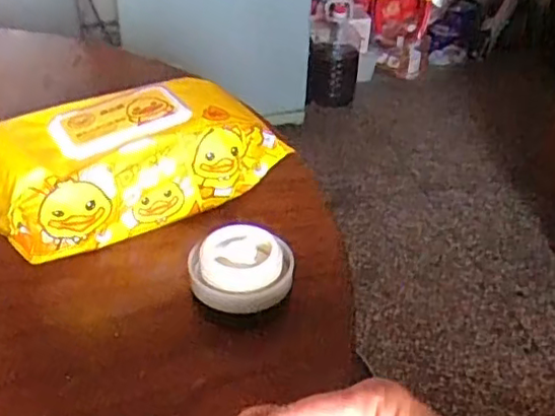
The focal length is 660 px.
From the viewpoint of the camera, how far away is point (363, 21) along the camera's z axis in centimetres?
237.9

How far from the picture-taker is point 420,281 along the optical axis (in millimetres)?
1568

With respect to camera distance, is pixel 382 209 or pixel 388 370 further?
pixel 382 209

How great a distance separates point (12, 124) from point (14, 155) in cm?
3.7

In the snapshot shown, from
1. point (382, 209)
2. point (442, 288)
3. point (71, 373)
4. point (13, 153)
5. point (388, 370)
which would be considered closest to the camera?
point (71, 373)

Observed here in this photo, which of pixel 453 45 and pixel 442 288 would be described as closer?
pixel 442 288

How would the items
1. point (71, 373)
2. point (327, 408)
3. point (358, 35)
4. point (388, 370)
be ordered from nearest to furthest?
1. point (327, 408)
2. point (71, 373)
3. point (388, 370)
4. point (358, 35)

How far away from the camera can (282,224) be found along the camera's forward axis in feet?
1.718

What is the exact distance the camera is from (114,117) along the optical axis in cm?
47.6

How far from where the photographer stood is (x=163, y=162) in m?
0.462

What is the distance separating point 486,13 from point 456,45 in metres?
0.205

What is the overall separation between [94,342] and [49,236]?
0.083 m

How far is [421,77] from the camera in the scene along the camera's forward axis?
2409 millimetres

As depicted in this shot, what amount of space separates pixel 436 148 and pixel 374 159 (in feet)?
0.735

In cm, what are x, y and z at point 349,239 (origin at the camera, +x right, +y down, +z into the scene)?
(18.0, 8.0, 165.4)

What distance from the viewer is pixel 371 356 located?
4.332ft

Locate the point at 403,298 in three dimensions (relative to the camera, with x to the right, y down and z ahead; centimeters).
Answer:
(29.0, 20.9, 152.1)

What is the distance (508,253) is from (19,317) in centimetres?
143.8

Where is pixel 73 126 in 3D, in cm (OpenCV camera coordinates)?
(-14.7, -5.9, 47.3)

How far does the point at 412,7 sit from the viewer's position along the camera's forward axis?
249.6 centimetres

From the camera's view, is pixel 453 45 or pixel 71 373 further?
pixel 453 45

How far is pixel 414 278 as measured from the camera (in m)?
1.577

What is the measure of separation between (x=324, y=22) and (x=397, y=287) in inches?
43.39
